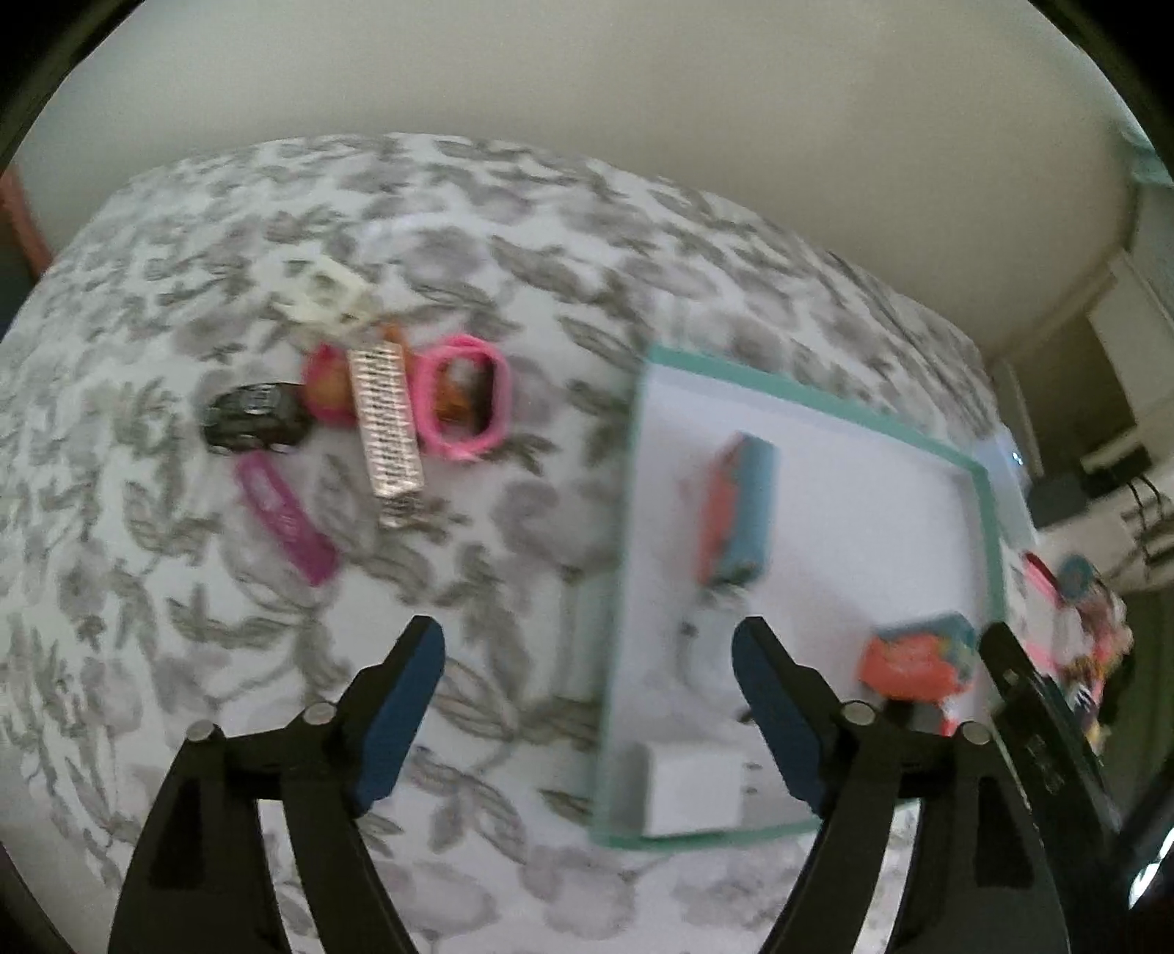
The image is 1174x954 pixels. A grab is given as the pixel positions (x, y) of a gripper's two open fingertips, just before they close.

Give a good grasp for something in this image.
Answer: [[277, 339], [379, 287]]

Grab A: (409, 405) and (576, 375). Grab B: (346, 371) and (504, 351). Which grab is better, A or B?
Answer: B

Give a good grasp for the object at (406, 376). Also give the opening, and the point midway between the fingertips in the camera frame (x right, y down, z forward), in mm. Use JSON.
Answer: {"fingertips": [[351, 448], [532, 398]], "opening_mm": 89, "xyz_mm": [-66, -38, 198]}

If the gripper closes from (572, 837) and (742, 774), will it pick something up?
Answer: Yes

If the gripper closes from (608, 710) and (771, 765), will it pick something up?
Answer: No

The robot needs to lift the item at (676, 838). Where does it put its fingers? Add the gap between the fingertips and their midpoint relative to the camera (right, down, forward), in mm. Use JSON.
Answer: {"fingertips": [[663, 702], [693, 865]], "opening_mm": 87, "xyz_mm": [42, 127, 169]}

